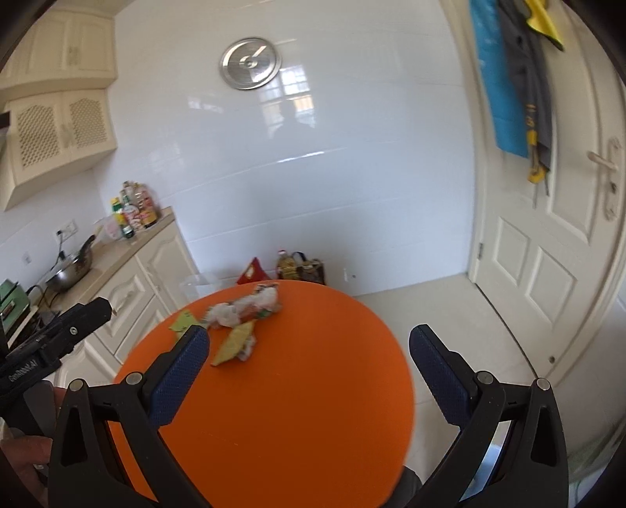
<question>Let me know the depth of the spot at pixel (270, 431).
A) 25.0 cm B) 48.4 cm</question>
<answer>A</answer>
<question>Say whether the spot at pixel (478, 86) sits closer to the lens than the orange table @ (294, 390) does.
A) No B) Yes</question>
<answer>A</answer>
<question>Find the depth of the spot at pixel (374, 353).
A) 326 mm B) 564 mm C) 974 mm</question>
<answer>A</answer>
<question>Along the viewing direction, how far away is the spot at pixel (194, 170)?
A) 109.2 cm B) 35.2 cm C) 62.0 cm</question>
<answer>A</answer>
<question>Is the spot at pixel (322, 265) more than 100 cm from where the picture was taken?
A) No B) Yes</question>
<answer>B</answer>
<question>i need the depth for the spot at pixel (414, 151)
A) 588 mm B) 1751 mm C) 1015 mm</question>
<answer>C</answer>
